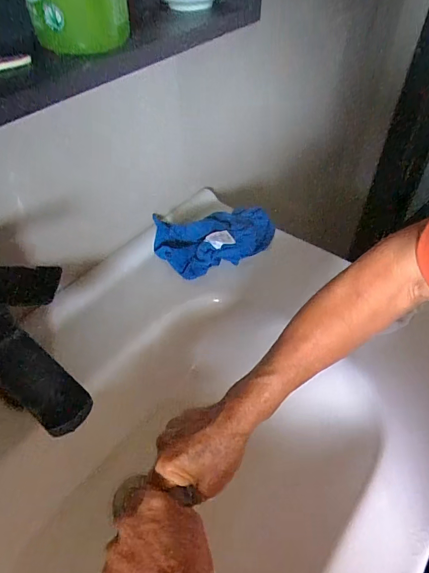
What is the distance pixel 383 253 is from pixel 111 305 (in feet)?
1.166

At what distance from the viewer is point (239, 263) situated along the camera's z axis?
562mm

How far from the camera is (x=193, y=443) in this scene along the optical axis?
1.064 feet

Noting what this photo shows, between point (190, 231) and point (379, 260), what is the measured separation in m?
0.310

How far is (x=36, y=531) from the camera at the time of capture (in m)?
0.442

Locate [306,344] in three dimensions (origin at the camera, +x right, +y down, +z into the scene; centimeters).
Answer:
(7.8, 4.9, 32.5)

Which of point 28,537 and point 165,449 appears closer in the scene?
point 165,449

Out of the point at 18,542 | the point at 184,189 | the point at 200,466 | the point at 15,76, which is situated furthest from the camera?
the point at 184,189

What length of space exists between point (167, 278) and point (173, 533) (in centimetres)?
32.5

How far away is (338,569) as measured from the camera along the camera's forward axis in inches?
12.80

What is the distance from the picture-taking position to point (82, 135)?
1.553 feet

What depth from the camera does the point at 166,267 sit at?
552 millimetres

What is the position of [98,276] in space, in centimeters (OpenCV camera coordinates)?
(-16.1, -1.4, 53.2)

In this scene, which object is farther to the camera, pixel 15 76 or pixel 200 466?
pixel 200 466

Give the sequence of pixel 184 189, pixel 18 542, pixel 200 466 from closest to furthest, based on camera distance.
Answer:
pixel 200 466 < pixel 18 542 < pixel 184 189

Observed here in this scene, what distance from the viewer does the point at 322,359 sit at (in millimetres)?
328

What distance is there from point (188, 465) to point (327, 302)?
0.181 m

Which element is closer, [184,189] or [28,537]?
[28,537]

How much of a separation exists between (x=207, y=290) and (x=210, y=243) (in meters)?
0.066

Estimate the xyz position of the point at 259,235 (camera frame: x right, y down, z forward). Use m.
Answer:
(0.067, -0.076, 0.576)

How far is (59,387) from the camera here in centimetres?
32.6

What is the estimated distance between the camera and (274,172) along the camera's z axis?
2.178 feet

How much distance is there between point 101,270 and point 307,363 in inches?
12.93
